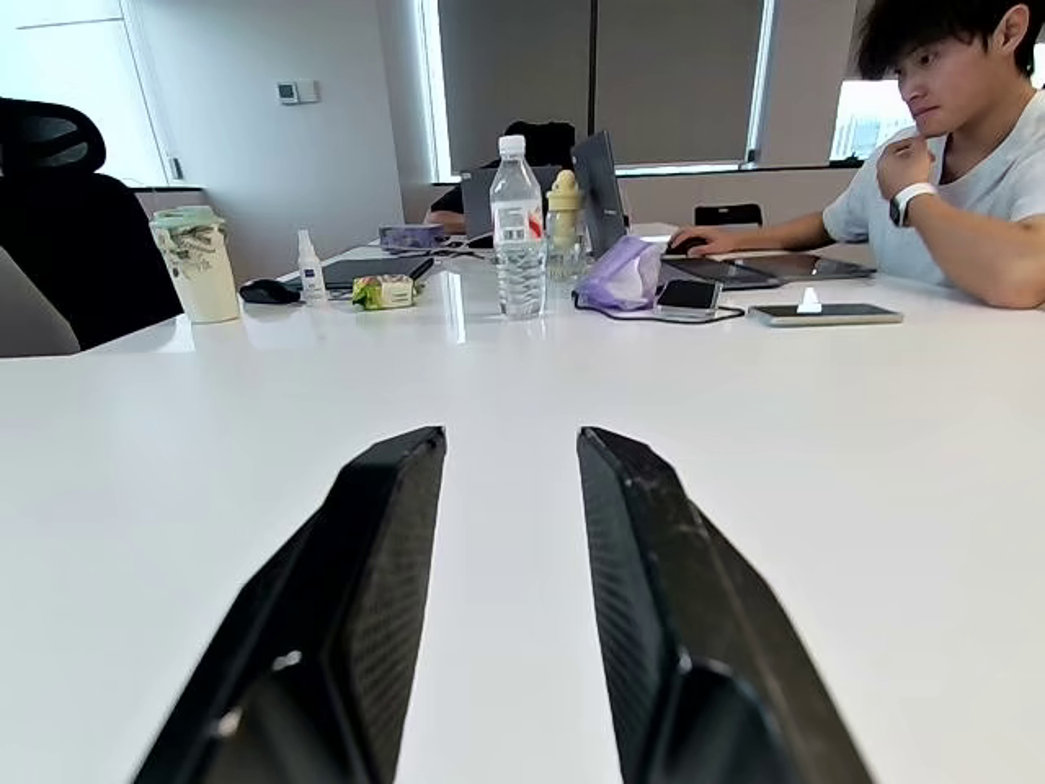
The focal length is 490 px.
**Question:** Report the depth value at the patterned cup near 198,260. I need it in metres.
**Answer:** Along the camera's viewing axis, the patterned cup near 198,260 is 0.664 metres out.

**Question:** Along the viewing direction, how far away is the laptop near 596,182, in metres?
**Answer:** In camera coordinates, the laptop near 596,182 has a depth of 0.866 metres.

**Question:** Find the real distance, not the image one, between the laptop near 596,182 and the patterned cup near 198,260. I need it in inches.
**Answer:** Taking depth into account, the laptop near 596,182 and the patterned cup near 198,260 are 24.8 inches apart.

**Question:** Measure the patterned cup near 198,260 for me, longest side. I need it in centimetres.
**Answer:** The real-world length of the patterned cup near 198,260 comes to approximately 14.9 centimetres.

